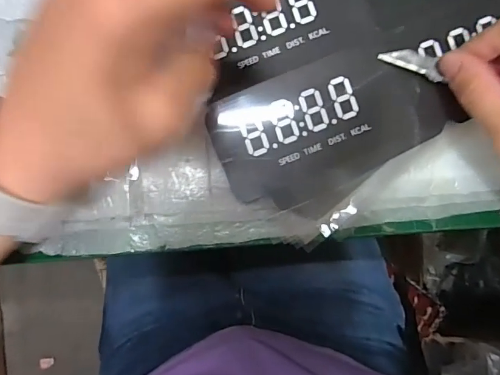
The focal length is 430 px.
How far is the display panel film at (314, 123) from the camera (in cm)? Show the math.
Opposite edges: (222, 169), (416, 86)
Actual size ≈ 12.5 cm
Size in the image = √((416 − 222)² + (169 − 86)²) = 211 px
Distance = focal length × actual size ÷ size in the image = 430 × 12.5 ÷ 211 = 25.5 cm
